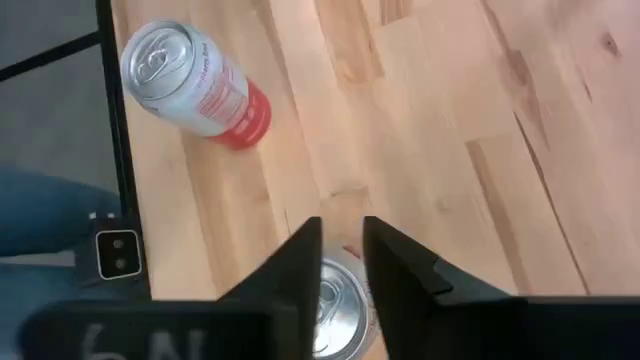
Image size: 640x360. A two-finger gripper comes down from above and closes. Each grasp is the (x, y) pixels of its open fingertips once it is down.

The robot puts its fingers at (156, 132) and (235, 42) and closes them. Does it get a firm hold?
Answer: Yes

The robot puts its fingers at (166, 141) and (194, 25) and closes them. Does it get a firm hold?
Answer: Yes

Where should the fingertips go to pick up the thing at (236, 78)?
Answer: [[156, 131], [224, 33]]

